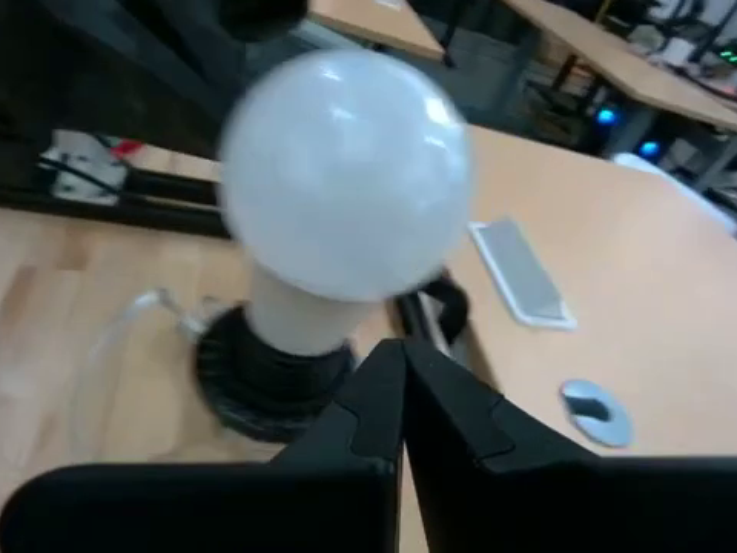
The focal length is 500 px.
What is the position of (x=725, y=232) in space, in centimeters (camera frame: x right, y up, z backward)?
(75.8, 9.3, -105.3)

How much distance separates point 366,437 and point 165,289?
0.409 meters

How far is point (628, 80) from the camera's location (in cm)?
223.0

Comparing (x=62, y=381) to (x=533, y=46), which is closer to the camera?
(x=62, y=381)

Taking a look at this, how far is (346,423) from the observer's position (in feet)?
0.221

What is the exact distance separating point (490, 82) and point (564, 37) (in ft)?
4.254

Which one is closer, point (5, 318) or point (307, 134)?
point (307, 134)

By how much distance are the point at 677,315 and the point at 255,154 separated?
752mm

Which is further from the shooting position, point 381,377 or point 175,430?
point 175,430

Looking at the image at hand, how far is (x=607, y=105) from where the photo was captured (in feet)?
10.280

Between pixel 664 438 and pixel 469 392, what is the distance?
522 mm

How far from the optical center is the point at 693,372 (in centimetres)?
60.4

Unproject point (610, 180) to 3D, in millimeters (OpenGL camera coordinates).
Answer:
(510, 203, -1049)

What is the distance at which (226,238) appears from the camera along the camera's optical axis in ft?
1.665

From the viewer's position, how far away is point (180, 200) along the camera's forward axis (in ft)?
1.677

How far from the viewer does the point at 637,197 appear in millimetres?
1029

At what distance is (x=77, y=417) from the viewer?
325mm
